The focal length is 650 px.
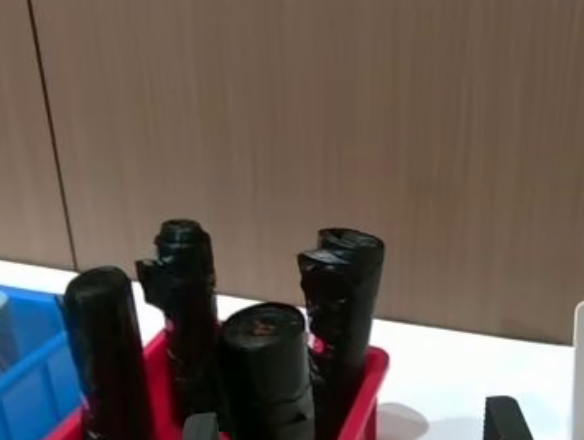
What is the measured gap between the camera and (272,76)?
606 mm

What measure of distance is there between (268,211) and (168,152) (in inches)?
4.78

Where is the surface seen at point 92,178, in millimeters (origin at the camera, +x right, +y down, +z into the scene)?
(-217, -45, 725)

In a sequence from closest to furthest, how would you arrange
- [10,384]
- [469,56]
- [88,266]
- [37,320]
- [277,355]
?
[277,355]
[10,384]
[469,56]
[37,320]
[88,266]

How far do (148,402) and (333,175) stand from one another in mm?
292

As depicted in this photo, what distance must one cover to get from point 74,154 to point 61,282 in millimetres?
149

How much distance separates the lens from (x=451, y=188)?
0.58 m

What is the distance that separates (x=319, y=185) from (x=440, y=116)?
5.32 inches

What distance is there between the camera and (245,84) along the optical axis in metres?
0.62

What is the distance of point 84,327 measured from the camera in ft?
1.20

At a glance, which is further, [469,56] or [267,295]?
[267,295]

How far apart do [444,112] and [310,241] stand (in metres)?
0.19

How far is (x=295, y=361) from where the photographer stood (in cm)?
32.0

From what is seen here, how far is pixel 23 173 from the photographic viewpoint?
2.485 feet

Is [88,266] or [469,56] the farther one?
[88,266]

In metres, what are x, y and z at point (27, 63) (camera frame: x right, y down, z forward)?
(-0.278, -0.165, 0.702)

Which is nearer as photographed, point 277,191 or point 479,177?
point 479,177

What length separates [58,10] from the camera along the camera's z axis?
66.6cm

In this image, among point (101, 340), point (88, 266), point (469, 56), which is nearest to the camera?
point (101, 340)

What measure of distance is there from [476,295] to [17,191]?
530mm

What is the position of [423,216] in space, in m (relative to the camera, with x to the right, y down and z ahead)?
(0.123, -0.003, 0.599)

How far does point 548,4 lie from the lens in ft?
1.63

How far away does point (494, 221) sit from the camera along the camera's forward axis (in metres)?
0.57
